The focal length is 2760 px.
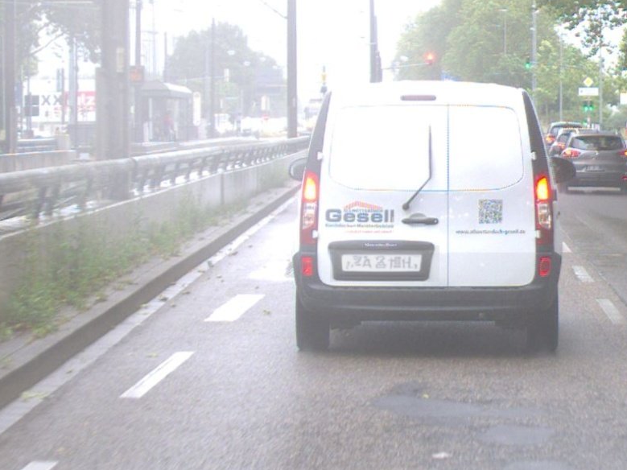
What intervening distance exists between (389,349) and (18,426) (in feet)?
16.8

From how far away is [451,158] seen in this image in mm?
17089

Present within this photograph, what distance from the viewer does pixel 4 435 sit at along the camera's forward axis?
1330cm

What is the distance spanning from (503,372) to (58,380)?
2765mm

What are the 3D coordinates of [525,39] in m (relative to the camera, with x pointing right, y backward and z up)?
(1.31, -17.04, 1.21)

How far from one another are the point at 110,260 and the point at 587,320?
4.13 meters

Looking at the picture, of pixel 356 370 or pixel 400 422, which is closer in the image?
pixel 400 422

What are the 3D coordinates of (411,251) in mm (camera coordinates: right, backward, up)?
(612, -17155, -101)

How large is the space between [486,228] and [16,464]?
5369 millimetres

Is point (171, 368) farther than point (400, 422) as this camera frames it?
Yes

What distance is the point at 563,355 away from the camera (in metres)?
17.2

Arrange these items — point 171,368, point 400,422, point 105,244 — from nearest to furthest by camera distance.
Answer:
point 400,422 < point 171,368 < point 105,244

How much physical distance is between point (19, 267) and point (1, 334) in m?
1.53

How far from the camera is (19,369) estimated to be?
1517 cm

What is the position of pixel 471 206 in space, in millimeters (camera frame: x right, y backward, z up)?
(979, -17100, 178)

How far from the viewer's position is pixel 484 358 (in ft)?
57.4

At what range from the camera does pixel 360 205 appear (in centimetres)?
1718

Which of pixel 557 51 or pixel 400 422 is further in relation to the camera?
pixel 557 51

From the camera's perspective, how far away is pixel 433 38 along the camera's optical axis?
1710 cm

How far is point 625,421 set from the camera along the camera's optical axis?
1415cm

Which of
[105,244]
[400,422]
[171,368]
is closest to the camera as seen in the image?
[400,422]

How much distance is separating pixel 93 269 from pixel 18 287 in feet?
12.4

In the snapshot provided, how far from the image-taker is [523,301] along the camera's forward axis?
55.9 feet
